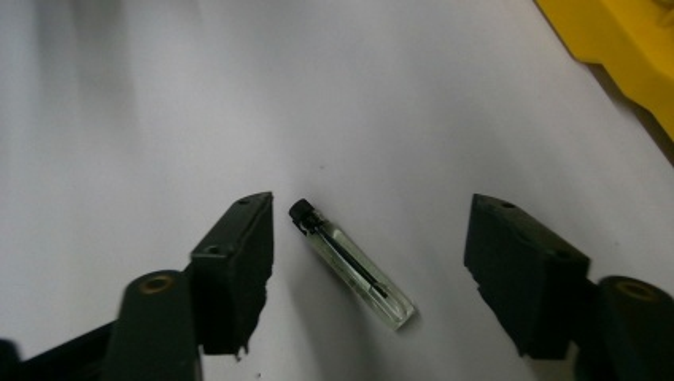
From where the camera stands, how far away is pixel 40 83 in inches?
6.04

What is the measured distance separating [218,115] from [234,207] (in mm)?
72

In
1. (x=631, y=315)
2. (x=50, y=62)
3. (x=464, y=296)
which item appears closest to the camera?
(x=631, y=315)

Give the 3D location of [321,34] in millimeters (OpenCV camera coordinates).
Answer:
(-7, -70, 155)

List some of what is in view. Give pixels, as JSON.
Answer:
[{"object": "small clear vial", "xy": [350, 264]}]

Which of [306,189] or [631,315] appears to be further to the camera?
[306,189]

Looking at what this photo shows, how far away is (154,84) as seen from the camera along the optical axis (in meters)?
0.15

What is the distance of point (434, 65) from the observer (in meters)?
0.15

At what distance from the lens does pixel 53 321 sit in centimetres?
11.9

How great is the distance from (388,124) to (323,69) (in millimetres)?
39

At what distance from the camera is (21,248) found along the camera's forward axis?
0.13 metres

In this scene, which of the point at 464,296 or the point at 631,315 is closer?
the point at 631,315

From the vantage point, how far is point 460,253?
12.0 cm

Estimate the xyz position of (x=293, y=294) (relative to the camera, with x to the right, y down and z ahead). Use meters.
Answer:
(-0.015, 0.036, 0.118)

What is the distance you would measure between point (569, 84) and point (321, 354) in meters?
0.14

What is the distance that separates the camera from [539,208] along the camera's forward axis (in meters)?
0.12

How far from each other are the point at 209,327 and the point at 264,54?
12.3 cm

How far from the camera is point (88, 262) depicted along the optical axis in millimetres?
125
